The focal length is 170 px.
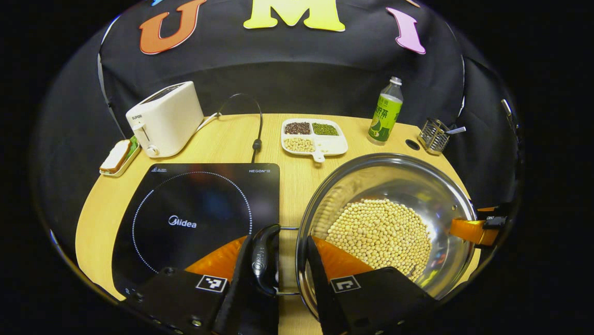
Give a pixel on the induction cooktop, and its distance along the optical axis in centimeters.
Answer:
(197, 217), 18.0 centimeters

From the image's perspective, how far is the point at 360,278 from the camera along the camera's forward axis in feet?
0.22

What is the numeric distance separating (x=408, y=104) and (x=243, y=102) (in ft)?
2.16

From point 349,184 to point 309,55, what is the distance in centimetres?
47.2

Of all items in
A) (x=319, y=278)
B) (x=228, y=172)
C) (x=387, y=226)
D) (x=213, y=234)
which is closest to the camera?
(x=319, y=278)

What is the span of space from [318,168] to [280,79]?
362 millimetres

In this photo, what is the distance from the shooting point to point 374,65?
0.43 meters

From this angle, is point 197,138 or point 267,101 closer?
point 197,138

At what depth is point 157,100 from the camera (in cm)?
22.6

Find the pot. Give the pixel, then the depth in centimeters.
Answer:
(420, 186), 20.6 centimeters

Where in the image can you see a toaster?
(167,116)

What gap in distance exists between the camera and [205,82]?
420mm

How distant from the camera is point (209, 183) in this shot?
0.23 metres

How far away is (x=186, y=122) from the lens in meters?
0.35

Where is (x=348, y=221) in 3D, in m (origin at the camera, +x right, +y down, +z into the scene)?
(0.069, 0.080, 0.202)

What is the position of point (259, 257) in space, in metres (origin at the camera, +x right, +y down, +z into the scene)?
(-0.028, 0.080, 0.109)

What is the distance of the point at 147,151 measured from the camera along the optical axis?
0.28 m

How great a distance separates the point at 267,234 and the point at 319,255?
0.174 ft

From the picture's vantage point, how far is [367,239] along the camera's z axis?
17.9 centimetres

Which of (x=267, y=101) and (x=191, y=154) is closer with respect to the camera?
(x=191, y=154)
